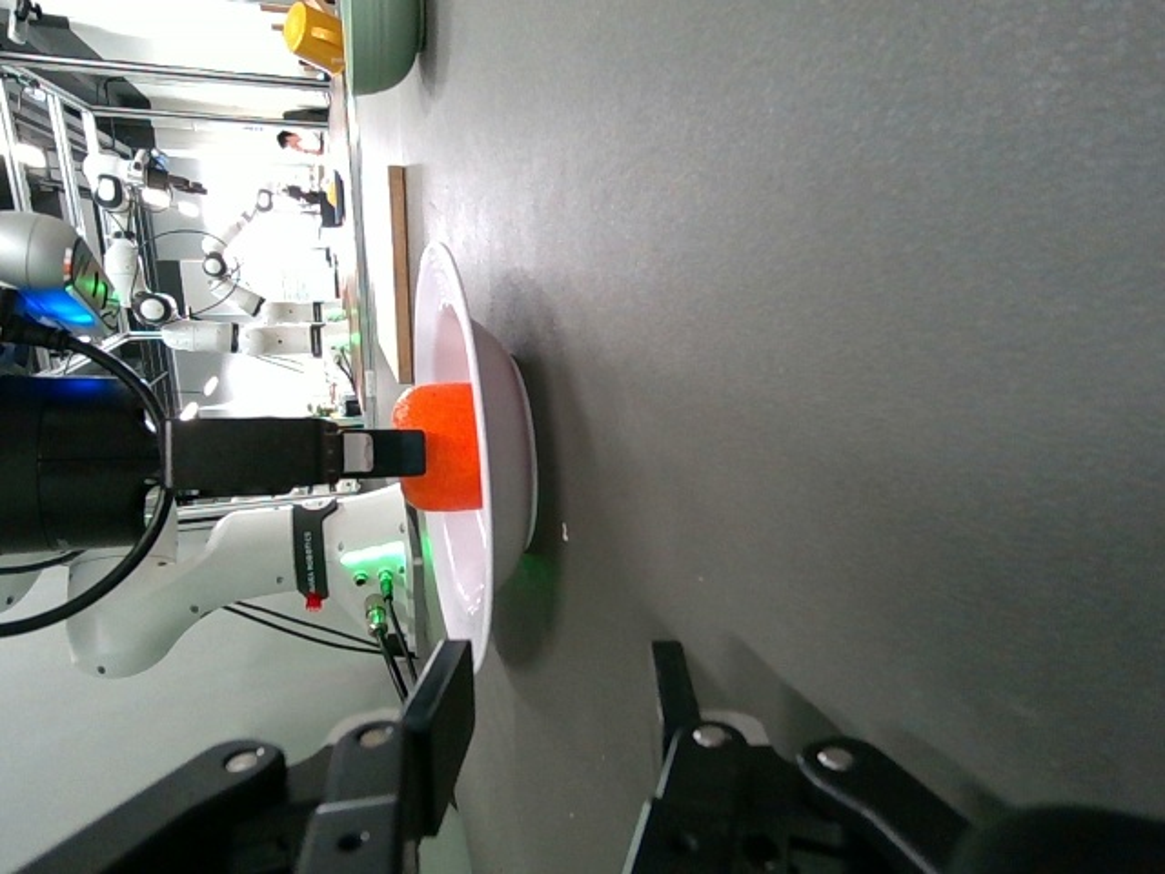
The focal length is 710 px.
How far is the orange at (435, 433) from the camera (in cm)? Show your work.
True size ≈ 6.3 cm
Opposite edges: (431, 382), (443, 511)
Size in pixels = sqrt((443 - 431)^2 + (511 - 382)^2) = 130 px
Distance = focal length * true size / size in pixels = 710 * 6.3 / 130 = 34.4 cm
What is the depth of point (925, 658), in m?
0.115
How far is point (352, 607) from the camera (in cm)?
90.4
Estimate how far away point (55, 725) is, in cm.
88.1
